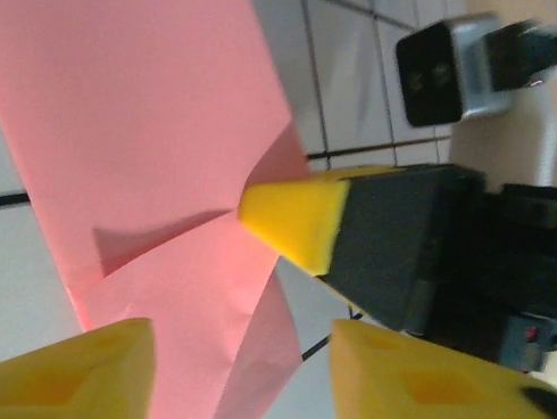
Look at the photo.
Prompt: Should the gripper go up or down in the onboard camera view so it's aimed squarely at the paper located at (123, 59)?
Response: up

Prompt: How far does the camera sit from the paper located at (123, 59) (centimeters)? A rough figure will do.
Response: 16

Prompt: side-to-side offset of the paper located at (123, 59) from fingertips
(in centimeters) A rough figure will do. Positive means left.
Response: 4

